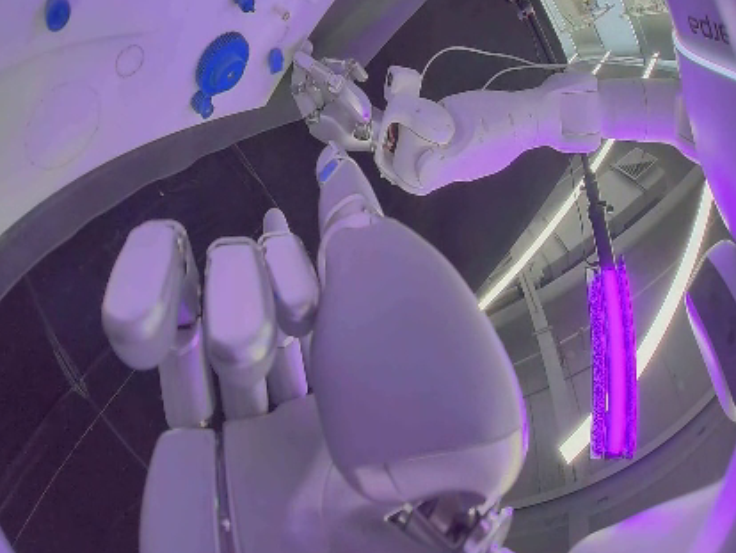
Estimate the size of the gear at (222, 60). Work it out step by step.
Actual size ≈ 4.9 cm
Opposite edges: (222, 36), (222, 93)
Size in pixels = 93 - 36 = 57 px
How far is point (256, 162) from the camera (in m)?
0.939
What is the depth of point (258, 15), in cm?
19.3
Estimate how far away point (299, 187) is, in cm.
98.4
